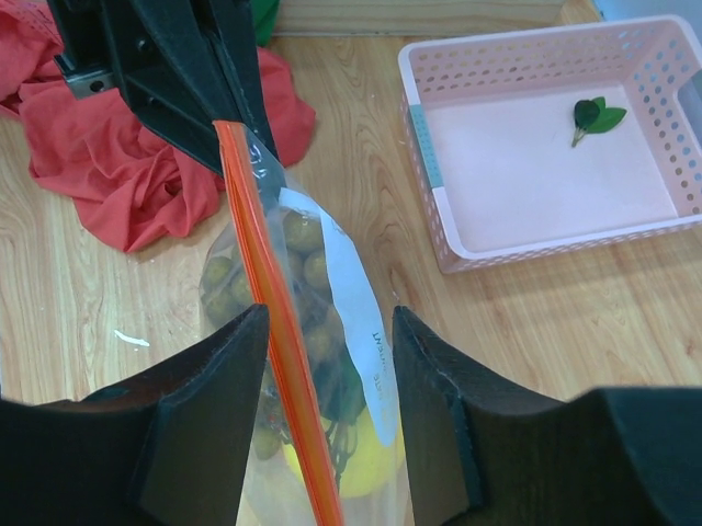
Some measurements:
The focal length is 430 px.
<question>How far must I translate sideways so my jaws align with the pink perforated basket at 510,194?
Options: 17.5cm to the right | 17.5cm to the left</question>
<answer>17.5cm to the right</answer>
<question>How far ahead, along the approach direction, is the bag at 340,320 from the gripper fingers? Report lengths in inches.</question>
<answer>0.5in</answer>
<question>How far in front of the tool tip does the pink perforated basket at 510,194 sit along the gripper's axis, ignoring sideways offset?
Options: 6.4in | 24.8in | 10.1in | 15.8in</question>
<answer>10.1in</answer>
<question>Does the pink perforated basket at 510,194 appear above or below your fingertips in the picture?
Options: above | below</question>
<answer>above</answer>
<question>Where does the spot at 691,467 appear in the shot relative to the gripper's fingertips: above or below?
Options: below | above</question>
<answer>below</answer>
